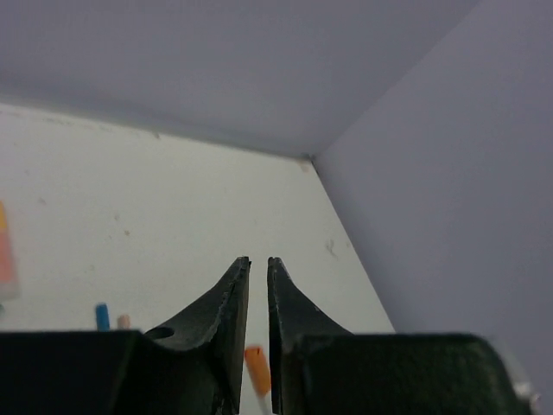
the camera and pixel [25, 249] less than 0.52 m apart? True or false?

true

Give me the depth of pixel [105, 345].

Pixel [105, 345] sits 0.033 m from the camera.

